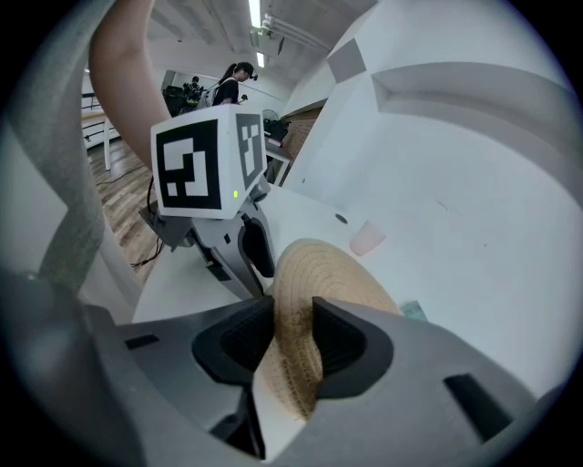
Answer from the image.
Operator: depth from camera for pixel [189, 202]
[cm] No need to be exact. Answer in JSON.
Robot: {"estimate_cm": 7}
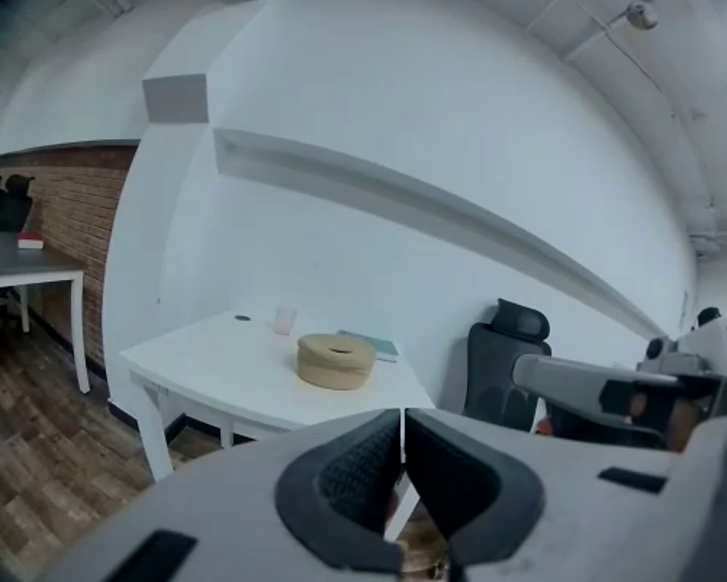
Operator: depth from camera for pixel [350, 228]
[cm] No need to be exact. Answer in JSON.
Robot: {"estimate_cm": 94}
